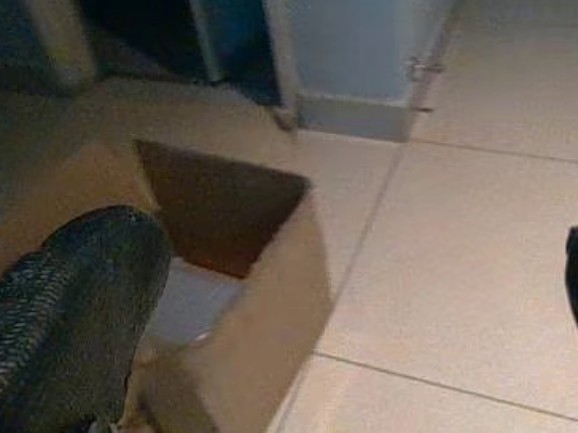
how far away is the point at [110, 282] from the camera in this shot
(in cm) 8.0
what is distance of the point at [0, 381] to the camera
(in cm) 6.1
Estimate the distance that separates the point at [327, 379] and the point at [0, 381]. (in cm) 94.3
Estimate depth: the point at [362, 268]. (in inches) 44.2
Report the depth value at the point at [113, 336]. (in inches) 3.2
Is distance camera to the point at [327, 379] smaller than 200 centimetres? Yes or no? Yes
